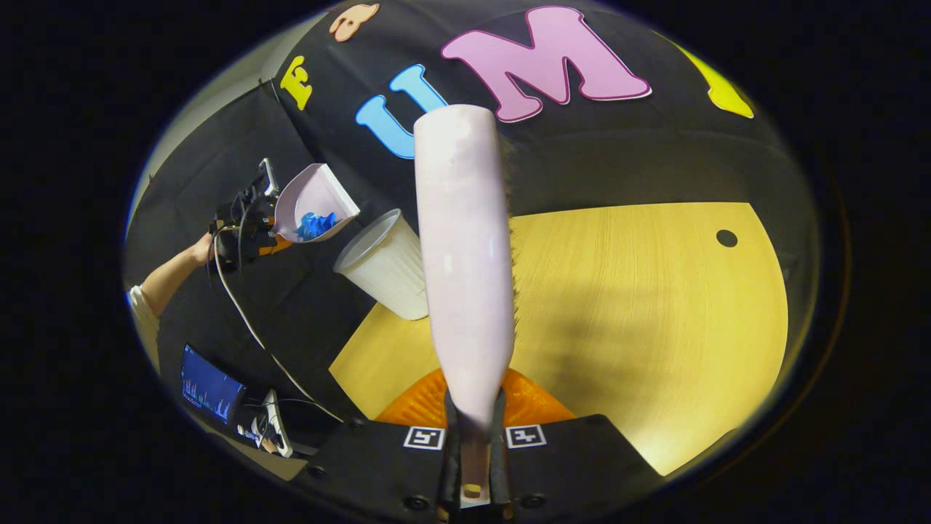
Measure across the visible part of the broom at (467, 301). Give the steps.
True size ~ 3.6 cm
Endpoints: (428, 302), (513, 300)
Apparent size = sqrt((513 - 428)**2 + (302 - 300)**2) = 85 px
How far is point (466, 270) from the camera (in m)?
0.09
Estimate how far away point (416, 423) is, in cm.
7.9
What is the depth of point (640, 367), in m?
0.22
